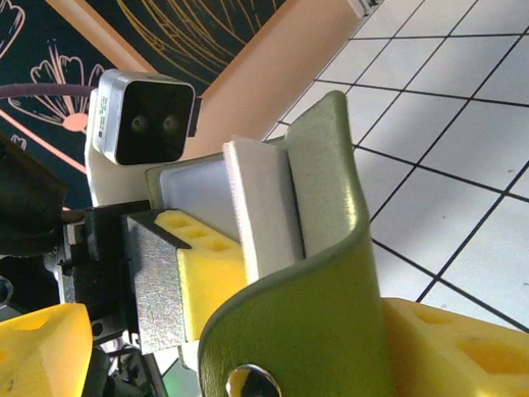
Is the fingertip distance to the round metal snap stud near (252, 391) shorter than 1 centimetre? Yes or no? No.
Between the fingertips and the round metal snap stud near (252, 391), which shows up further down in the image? The round metal snap stud near (252, 391).
